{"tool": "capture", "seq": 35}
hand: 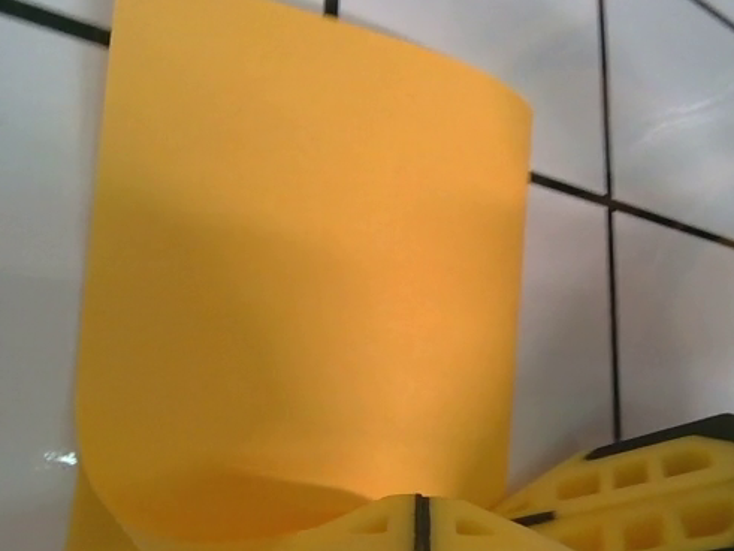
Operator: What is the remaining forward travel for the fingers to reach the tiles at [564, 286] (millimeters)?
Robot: The tiles at [564, 286] is 88 millimeters ahead.
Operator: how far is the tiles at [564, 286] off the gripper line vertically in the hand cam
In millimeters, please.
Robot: Jog 3 millimeters up.
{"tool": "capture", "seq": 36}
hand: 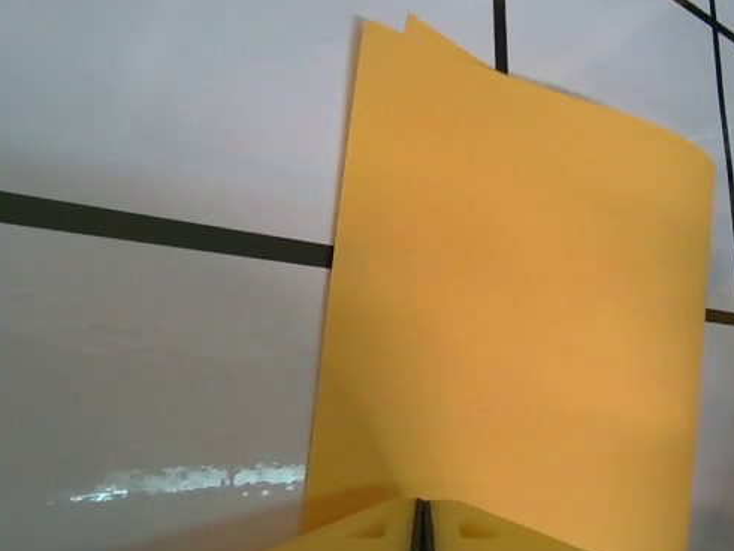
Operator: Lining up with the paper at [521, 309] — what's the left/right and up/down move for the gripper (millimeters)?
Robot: Move the gripper 20 millimeters to the right and 18 millimeters up.
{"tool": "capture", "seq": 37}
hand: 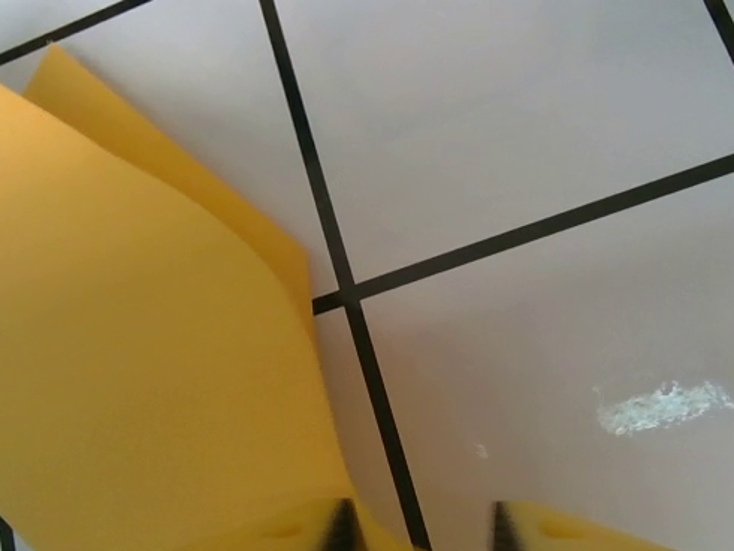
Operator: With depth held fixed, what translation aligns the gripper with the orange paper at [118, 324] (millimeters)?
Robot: Roughly 73 millimeters to the left and 7 millimeters up.
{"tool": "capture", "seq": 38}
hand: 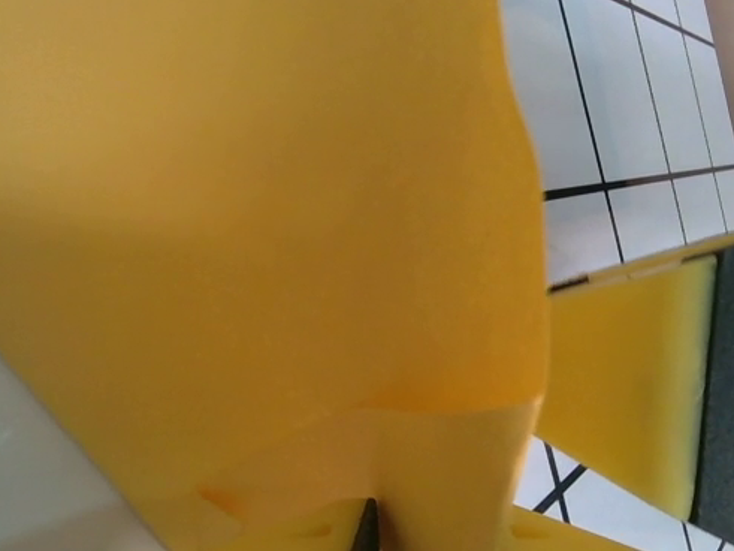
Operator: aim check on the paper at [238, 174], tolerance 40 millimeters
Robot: no
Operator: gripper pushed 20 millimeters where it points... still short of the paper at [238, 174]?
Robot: yes
